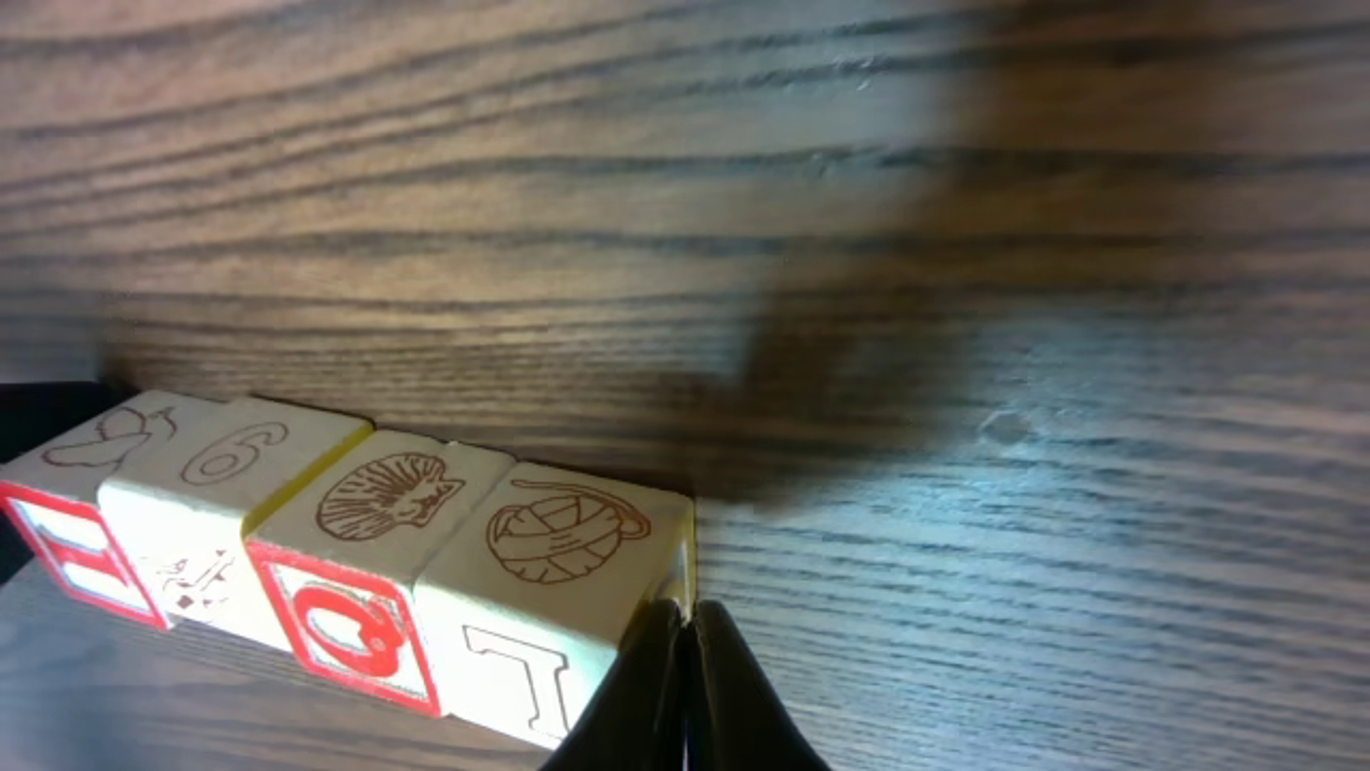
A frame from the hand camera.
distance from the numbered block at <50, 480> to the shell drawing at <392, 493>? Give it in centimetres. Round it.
6
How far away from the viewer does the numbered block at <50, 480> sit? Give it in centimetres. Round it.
12
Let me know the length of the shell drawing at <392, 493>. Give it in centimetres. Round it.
2
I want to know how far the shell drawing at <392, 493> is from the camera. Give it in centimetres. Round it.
11
